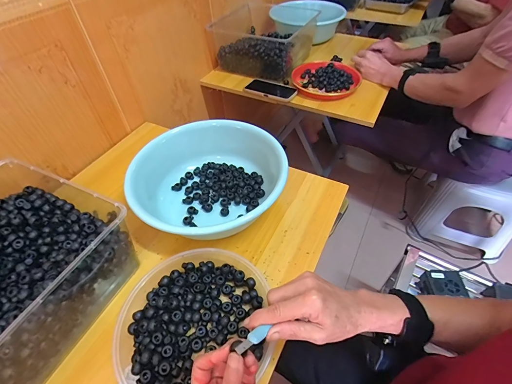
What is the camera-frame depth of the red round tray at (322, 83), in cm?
91.4
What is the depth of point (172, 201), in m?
0.50
